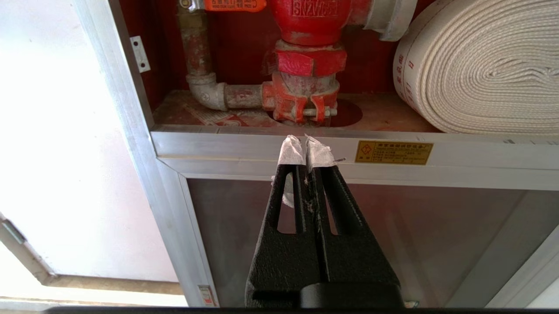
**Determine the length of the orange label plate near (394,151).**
About 0.094 m, I think.

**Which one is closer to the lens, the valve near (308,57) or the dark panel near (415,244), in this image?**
I'd say the valve.

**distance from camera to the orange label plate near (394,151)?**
It's roughly 0.367 m from the lens.

